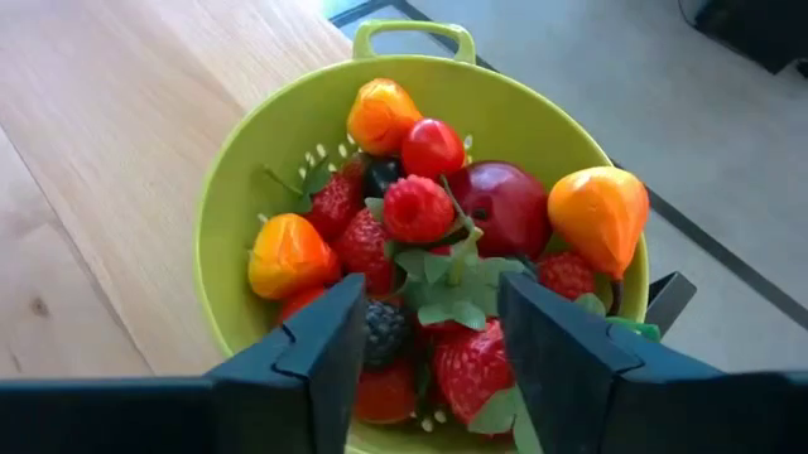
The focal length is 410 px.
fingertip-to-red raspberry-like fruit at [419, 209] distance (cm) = 4
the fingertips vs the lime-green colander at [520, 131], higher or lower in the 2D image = lower
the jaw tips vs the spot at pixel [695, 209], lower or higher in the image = lower
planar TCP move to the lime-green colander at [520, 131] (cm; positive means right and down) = 4, -3
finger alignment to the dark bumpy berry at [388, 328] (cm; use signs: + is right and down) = -1, 2
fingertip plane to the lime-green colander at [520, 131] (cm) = 9
